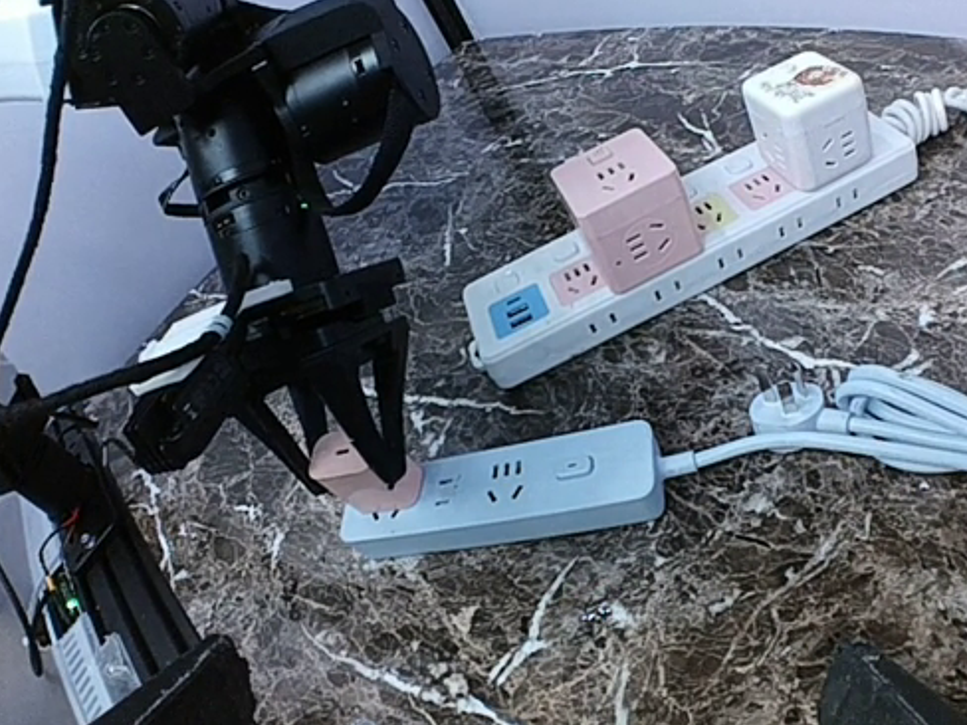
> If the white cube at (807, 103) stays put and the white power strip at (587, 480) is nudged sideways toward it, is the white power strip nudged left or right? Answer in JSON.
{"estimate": "right"}
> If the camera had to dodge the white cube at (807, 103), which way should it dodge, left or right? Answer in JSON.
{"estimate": "left"}
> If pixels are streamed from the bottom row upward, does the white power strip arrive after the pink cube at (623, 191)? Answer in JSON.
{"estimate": "no"}
